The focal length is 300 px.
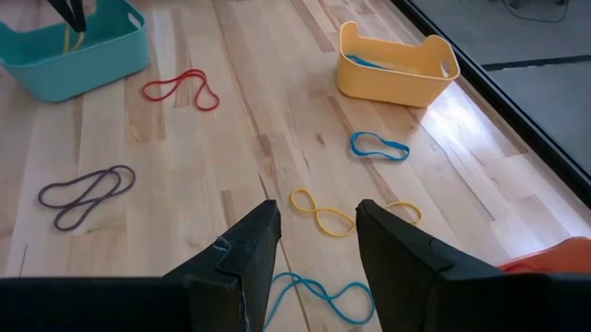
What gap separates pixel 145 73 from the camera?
0.39 m

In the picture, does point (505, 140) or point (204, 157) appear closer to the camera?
point (204, 157)

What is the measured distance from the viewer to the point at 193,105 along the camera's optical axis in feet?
1.22

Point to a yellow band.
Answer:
[321,219]

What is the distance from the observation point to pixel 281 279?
0.26 m

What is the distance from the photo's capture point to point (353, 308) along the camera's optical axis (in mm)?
254

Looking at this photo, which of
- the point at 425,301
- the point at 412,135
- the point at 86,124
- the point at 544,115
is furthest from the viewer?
the point at 544,115

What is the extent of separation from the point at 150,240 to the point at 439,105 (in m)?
0.40

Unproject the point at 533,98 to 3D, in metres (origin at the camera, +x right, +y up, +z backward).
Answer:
(1.575, 0.428, -1.957)

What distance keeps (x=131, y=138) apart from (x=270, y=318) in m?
0.24

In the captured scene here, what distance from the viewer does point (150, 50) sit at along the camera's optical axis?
0.42 meters

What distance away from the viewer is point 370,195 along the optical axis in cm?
32.3

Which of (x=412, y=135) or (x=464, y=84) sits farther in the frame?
(x=464, y=84)

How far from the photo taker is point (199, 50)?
43.6cm

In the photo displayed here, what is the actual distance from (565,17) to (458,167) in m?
3.57

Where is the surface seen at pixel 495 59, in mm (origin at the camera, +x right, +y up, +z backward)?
(1481, 764, -2188)

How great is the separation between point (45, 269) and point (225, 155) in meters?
0.18

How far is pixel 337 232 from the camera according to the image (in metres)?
0.29
